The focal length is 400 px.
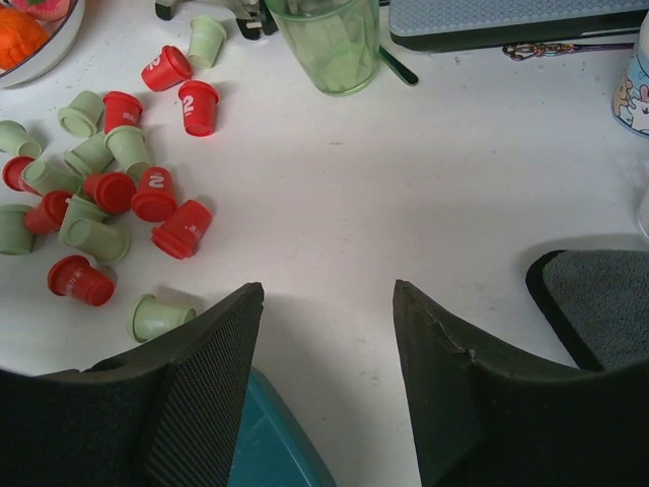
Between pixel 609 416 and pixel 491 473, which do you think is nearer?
pixel 609 416

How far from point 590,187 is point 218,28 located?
1.200ft

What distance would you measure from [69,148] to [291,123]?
0.254 m

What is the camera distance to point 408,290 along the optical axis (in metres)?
0.130

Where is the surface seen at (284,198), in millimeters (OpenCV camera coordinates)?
(-35, -39, 327)

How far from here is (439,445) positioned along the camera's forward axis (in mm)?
89

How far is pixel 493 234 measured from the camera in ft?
0.893

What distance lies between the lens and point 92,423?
0.169 ft

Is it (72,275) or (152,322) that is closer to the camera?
(152,322)

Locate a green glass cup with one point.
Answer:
[325,41]

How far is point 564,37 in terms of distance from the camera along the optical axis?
295mm

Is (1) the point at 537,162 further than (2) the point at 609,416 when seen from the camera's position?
Yes

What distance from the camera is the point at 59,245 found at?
0.374m

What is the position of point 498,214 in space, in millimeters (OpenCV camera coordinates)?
(119, -22, 276)

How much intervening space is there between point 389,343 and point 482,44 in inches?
9.40

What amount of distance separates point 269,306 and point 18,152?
0.336 metres

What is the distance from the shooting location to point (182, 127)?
1.277 feet

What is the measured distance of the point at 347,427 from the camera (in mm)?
250
